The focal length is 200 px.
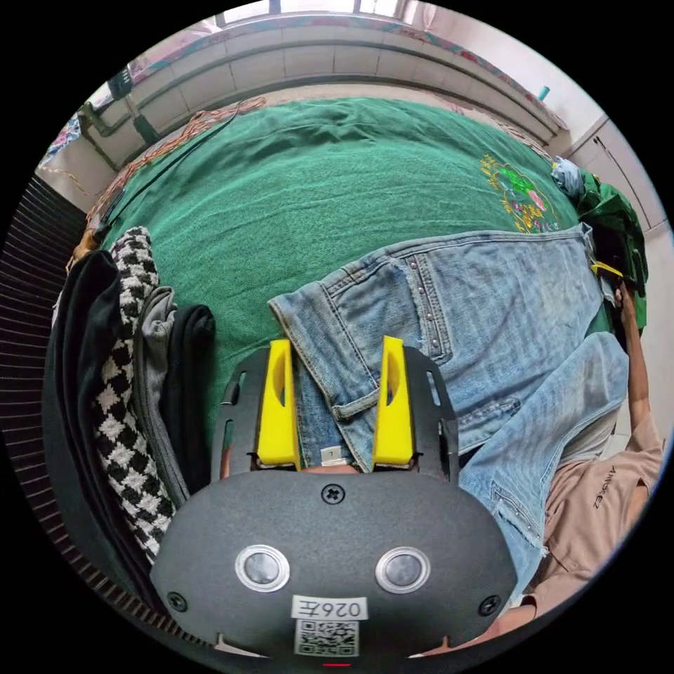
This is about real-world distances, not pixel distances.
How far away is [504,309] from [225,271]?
0.448 meters

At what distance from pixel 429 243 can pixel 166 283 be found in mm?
438

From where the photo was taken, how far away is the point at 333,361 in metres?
0.244

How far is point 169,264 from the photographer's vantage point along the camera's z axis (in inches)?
9.98

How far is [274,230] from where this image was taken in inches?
10.47

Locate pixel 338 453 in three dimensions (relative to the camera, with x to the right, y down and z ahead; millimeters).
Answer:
(-2, 141, 231)

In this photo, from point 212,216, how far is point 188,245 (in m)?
0.067

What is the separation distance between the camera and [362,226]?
0.270 m

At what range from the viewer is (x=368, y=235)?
0.880ft

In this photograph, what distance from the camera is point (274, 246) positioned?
0.264 metres

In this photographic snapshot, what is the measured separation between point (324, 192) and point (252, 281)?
19.3cm

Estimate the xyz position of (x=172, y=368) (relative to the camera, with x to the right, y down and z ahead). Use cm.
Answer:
(-20.9, 3.1, 19.3)

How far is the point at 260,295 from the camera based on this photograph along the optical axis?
0.257 metres

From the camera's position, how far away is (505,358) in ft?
0.819

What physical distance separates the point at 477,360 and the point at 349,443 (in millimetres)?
216

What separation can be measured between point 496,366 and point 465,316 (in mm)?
93

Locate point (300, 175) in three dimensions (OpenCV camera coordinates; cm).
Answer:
(-7.3, -30.5, 28.0)

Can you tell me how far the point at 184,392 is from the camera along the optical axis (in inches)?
7.92
